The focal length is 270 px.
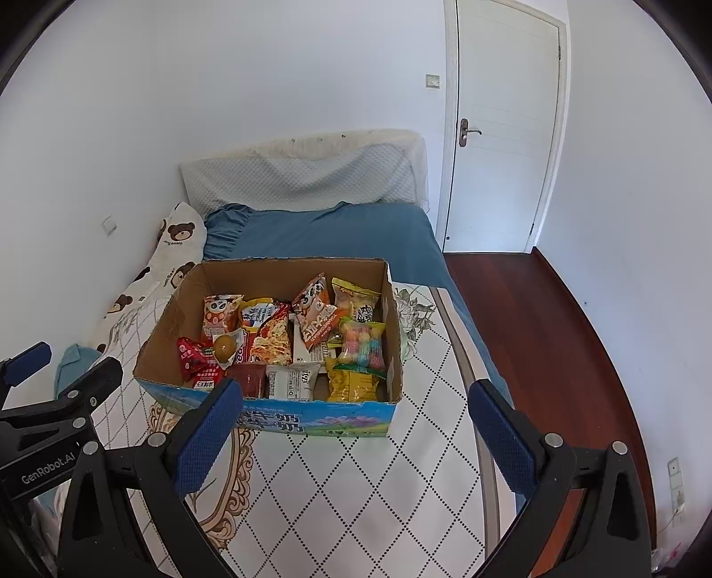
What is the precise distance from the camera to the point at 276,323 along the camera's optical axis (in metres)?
0.430

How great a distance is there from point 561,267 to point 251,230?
7.058 feet

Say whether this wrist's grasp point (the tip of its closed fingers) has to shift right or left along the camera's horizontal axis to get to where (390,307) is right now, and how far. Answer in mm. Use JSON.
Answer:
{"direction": "right", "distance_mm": 52}

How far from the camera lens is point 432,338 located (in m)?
0.451

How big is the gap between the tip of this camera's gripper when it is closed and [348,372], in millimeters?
236

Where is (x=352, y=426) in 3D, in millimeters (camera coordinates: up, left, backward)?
(-148, 2, -308)

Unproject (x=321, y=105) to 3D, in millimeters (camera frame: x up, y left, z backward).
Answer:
(1146, 188, -1301)

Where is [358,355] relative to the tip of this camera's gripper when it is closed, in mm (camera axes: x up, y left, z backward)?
(-35, -6, -242)

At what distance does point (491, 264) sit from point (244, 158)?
1.861 metres

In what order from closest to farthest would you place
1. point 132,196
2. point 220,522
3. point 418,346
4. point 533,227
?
point 220,522 → point 418,346 → point 132,196 → point 533,227

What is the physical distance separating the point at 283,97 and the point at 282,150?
344 mm

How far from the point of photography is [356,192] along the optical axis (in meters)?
1.564

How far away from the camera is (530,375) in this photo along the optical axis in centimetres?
122.4

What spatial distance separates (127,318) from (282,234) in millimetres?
992

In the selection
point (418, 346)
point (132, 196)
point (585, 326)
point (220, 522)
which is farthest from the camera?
point (585, 326)

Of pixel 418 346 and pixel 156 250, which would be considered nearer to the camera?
pixel 418 346

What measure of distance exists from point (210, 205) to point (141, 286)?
0.814 metres

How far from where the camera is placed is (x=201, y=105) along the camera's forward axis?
3.939 ft

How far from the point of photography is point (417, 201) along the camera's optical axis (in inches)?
64.37

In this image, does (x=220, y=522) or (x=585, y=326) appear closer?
(x=220, y=522)

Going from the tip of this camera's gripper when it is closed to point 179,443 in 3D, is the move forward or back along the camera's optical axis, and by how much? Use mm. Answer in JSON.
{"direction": "back", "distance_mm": 64}

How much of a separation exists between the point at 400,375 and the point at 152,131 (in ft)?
6.128

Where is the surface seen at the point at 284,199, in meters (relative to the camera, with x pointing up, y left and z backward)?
(0.640, 0.432, -1.590)

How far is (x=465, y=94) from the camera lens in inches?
47.38

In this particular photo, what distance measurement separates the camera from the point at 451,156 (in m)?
1.507

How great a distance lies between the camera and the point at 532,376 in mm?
1223
